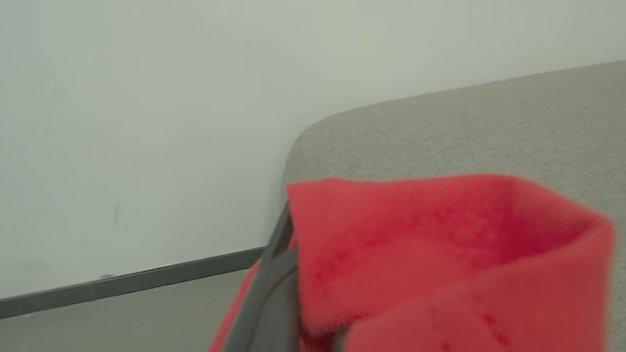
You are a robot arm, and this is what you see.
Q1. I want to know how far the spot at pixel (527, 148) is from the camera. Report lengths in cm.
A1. ~36.5 cm

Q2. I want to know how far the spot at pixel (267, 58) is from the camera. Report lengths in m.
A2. ~0.562 m

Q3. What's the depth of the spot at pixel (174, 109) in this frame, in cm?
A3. ~57.6 cm

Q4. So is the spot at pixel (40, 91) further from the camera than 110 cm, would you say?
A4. no

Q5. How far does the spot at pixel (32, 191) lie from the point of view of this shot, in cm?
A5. ~59.9 cm

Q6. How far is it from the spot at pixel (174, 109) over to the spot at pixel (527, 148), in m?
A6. ~0.450 m

